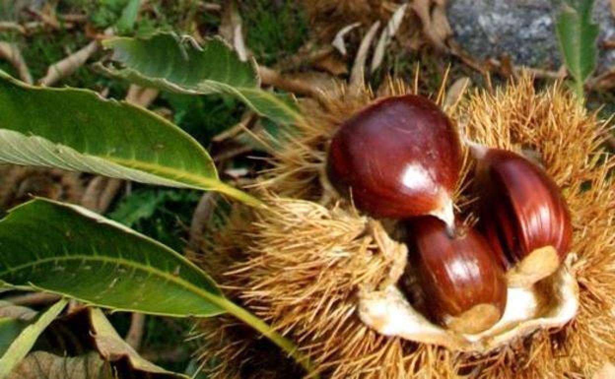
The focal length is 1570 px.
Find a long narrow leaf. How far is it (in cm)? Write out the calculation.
Location: (195, 71)
Edge pixels: (103, 44), (300, 115)
Apparent size = sqrt((300 - 103)^2 + (115 - 44)^2) = 209 px
True size: about 5.2 cm
Distance from the camera = focal length * true size / apparent size = 1570 * 5.2 / 209 = 39.1 cm
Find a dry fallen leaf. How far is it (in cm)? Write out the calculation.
Location: (119, 346)
Edge pixels: (89, 316), (185, 376)
Apparent size = sqrt((185 - 89)^2 + (376 - 316)^2) = 113 px
True size: about 2.6 cm
Distance from the camera = focal length * true size / apparent size = 1570 * 2.6 / 113 = 36.1 cm
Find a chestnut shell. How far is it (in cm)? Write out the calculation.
Location: (396, 157)
Edge pixels: (326, 167), (461, 148)
Apparent size = sqrt((461 - 326)^2 + (167 - 148)^2) = 136 px
True size: about 2.9 cm
Distance from the camera = focal length * true size / apparent size = 1570 * 2.9 / 136 = 33.5 cm
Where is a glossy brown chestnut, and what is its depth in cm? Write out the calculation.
Location: (522, 216)
Edge pixels: (497, 148), (544, 276)
Apparent size = sqrt((544 - 497)^2 + (276 - 148)^2) = 136 px
True size: about 3.0 cm
Distance from the camera = focal length * true size / apparent size = 1570 * 3.0 / 136 = 34.6 cm
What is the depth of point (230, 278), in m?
0.360
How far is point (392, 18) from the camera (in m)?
0.459
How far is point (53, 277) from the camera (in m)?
0.357
